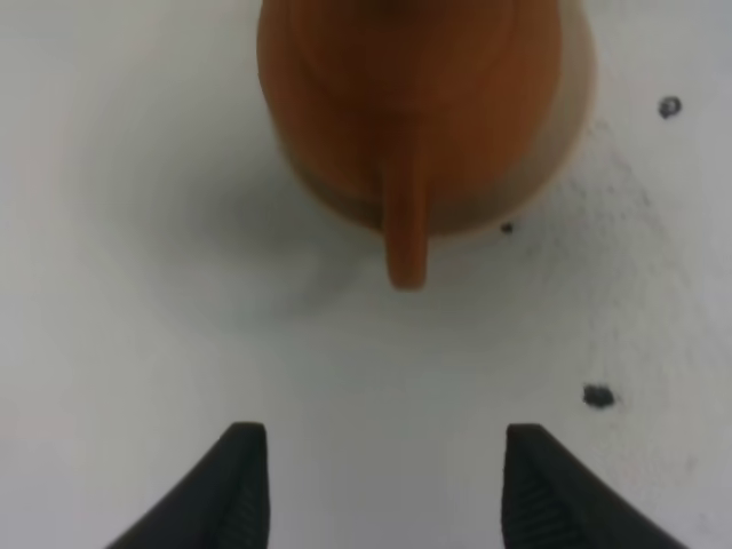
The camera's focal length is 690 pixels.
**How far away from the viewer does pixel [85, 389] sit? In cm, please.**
21.5 cm

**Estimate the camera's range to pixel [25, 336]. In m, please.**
0.222 m

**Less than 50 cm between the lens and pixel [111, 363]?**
Yes

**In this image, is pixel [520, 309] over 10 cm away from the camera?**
Yes

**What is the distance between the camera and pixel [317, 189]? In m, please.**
0.217 m

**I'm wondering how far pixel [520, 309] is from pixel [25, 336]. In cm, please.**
15.4 cm

